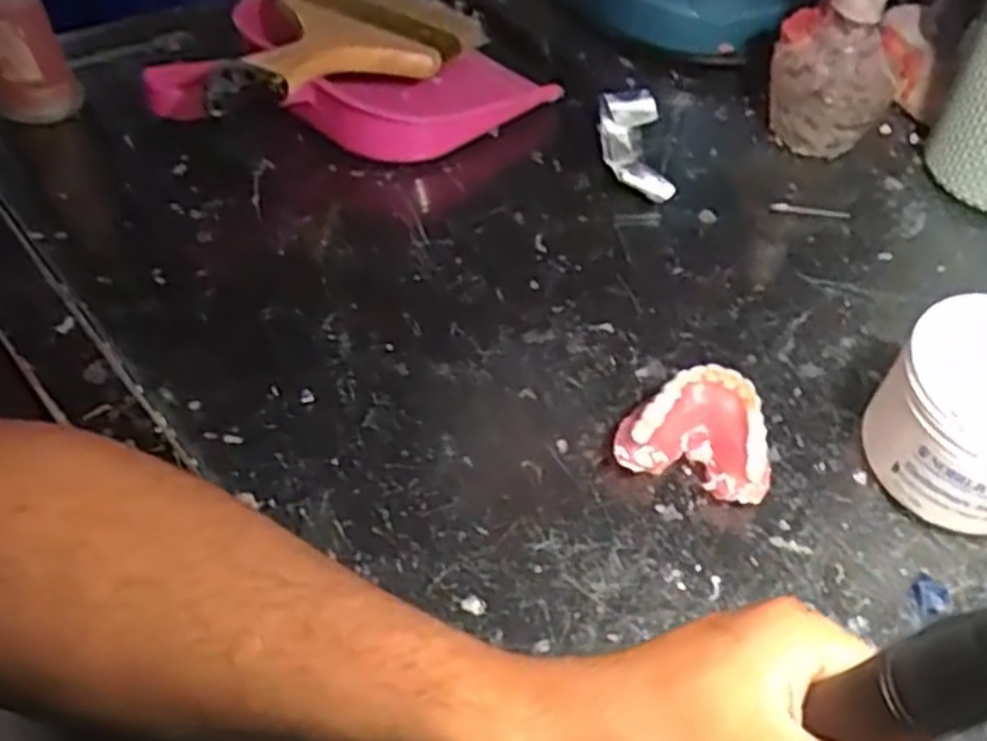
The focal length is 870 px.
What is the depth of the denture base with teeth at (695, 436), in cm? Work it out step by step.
Endpoints: (612, 442), (767, 441)
Real size ~ 6.8 cm
Size in pixels = sqrt((767 - 612)**2 + (442 - 441)**2) = 155 px
Depth = focal length * real size / size in pixels = 870 * 6.8 / 155 = 38.2 cm
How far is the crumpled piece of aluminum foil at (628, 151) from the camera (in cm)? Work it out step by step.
Endpoints: (627, 91), (652, 203)
Real size ~ 6.5 cm
Size in pixels = sqrt((652 - 627)**2 + (203 - 91)**2) = 115 px
Depth = focal length * real size / size in pixels = 870 * 6.5 / 115 = 49.2 cm
